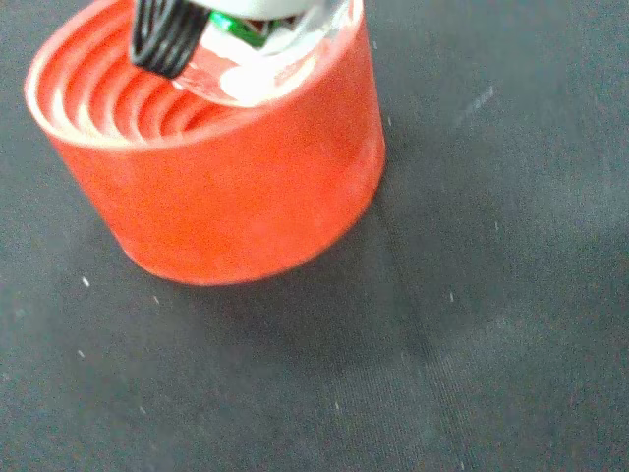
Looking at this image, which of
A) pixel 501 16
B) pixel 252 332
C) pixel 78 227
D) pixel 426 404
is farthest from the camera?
pixel 501 16

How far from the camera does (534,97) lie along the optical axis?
0.196 metres

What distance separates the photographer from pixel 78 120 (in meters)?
0.166

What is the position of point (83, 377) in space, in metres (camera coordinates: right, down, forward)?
(-0.061, 0.037, 0.159)

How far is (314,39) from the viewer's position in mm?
146

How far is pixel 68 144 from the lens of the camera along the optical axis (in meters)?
0.145

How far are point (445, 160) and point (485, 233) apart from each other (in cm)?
3.2

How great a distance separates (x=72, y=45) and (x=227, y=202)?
0.259 ft

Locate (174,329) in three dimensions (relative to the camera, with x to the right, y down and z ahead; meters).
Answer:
(-0.039, 0.025, 0.163)

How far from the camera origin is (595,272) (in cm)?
14.8

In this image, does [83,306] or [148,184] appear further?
[83,306]

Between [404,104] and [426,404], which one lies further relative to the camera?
[404,104]

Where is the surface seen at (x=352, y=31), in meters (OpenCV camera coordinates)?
(0.009, -0.051, 0.149)

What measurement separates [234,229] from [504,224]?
0.239 ft

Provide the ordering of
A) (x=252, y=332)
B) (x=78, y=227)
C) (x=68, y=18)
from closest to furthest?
1. (x=252, y=332)
2. (x=78, y=227)
3. (x=68, y=18)

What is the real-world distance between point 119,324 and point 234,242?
0.042 m

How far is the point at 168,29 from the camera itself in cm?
13.7

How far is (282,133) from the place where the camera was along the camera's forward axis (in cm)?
14.1

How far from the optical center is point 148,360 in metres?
0.158

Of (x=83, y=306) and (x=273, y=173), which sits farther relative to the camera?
(x=83, y=306)

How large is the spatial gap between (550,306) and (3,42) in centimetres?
29.1

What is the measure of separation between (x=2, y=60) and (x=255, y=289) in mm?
210

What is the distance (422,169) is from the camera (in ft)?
0.605
